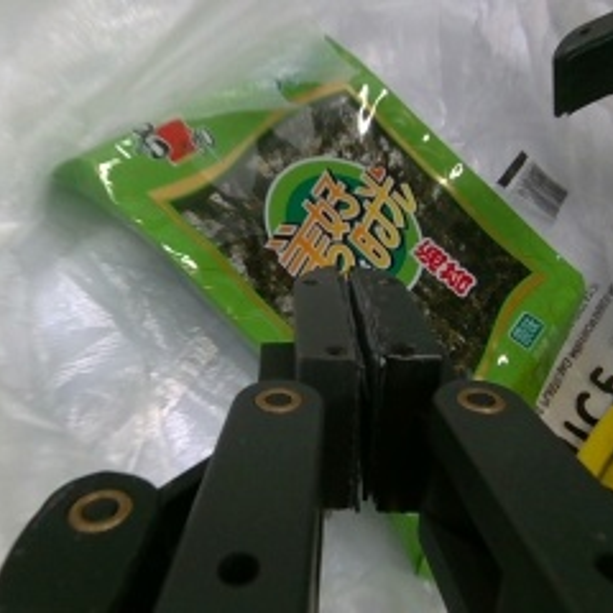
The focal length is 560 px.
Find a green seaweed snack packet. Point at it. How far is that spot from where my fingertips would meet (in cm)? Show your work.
Where the fingertips would meet: pixel (338, 316), depth ~ 11.2 cm
Green seaweed snack packet: pixel (295, 177), depth ~ 16.4 cm
Ahead = object depth - fingertip depth = 16.4 - 11.2 = 5.2 cm
Right of the fingertips ~ -0.8 cm
Down from the fingertips ~ -4.0 cm
Total distance = sqrt(ahead**2 + right**2 + down**2) = sqrt(5.2**2 + (-0.8)**2 + (-4.0)**2) = 6.6 cm
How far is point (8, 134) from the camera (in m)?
0.168
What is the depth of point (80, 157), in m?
0.141
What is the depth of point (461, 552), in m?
0.070
